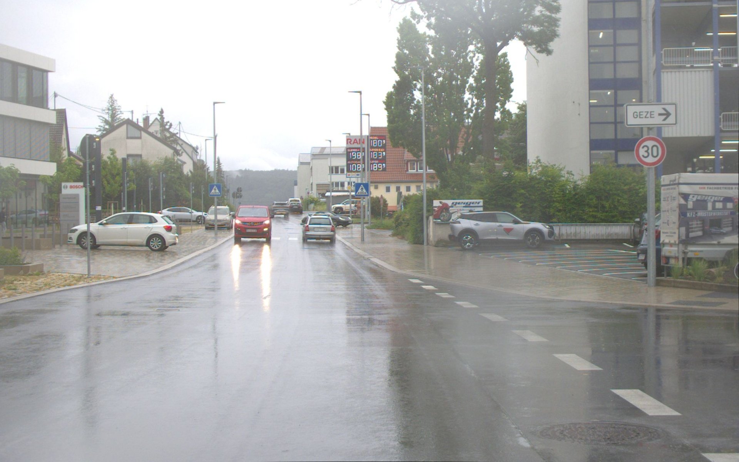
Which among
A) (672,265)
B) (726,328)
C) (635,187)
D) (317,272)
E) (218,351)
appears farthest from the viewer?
(218,351)

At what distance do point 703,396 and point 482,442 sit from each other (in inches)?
719

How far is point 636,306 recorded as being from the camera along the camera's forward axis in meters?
22.6

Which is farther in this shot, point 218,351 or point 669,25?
point 218,351

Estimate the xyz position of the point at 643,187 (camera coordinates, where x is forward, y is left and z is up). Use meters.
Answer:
(57.60, -12.09, 1.70)

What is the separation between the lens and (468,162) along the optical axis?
236 feet

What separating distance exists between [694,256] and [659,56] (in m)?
41.4

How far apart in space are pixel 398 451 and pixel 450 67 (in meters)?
62.5

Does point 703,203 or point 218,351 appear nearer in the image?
point 703,203

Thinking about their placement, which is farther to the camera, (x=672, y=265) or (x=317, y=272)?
(x=317, y=272)

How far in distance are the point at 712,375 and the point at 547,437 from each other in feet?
59.4

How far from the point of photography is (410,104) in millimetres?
71279

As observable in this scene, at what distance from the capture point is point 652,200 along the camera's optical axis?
188ft

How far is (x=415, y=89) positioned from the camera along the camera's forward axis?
2794 inches

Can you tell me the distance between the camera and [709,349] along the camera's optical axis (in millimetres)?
26082

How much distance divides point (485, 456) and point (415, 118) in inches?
2493

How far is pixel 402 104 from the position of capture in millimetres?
72672

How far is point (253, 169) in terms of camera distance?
7994 centimetres

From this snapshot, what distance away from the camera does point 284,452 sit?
8.29m

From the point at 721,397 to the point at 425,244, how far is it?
117ft

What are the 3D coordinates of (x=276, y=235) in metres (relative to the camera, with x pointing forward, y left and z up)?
(68.52, 4.70, -0.46)

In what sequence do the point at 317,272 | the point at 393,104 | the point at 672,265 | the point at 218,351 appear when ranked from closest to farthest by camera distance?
the point at 672,265 → the point at 317,272 → the point at 393,104 → the point at 218,351

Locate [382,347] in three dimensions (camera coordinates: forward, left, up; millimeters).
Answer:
(70043, -828, -6416)
